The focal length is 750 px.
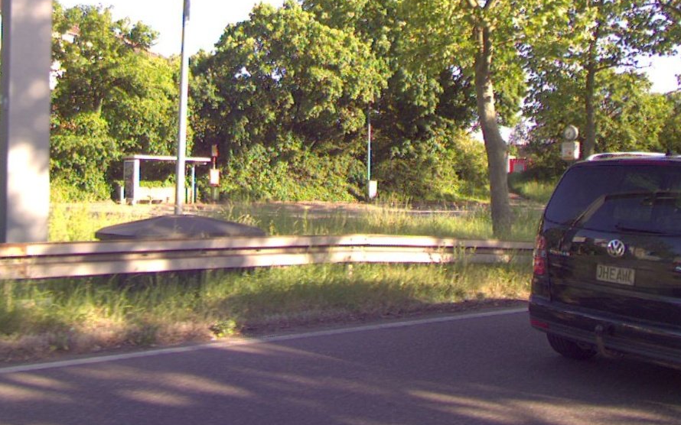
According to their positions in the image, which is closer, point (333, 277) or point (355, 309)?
point (355, 309)

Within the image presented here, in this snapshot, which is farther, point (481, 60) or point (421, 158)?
point (421, 158)

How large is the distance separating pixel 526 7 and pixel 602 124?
4821 cm

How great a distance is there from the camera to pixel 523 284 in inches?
198

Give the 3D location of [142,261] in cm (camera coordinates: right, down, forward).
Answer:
(-189, 46, 703)

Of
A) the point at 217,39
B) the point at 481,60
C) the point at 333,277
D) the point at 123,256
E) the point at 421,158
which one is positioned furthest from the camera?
the point at 421,158

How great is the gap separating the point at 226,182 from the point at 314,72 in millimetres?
8187

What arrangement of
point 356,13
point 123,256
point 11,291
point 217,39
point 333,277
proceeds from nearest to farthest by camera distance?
point 11,291, point 123,256, point 333,277, point 217,39, point 356,13

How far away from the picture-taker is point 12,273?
6257 millimetres

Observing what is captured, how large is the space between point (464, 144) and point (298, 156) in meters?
17.0

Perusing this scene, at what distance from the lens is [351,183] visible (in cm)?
4725

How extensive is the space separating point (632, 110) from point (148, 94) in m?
38.4

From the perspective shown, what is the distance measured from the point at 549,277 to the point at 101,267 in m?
3.95

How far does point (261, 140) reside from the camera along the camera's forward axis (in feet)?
138

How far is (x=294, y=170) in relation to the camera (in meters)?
44.9

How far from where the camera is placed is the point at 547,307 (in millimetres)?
4976

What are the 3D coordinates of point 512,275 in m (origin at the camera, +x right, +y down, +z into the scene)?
(1.06, 0.37, 5.04)

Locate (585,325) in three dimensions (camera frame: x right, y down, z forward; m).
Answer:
(1.40, 0.63, 4.76)

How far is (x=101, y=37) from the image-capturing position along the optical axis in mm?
34593

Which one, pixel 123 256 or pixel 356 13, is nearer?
pixel 123 256

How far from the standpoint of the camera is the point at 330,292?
7916mm

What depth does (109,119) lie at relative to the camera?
36.8 m

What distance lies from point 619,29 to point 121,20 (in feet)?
79.3
